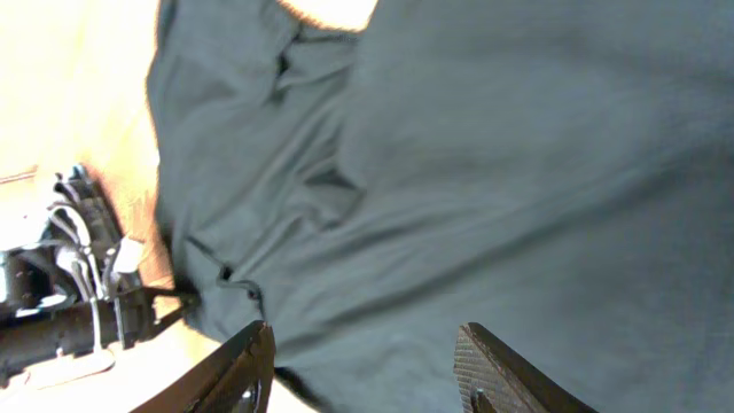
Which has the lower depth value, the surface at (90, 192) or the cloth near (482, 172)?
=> the cloth near (482, 172)
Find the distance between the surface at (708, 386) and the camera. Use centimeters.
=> 19.1 cm
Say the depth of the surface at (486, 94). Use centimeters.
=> 22.1 cm
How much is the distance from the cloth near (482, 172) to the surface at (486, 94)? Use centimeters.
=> 4.7 cm
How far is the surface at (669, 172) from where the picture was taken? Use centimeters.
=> 17.9 cm
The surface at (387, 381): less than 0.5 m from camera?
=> yes
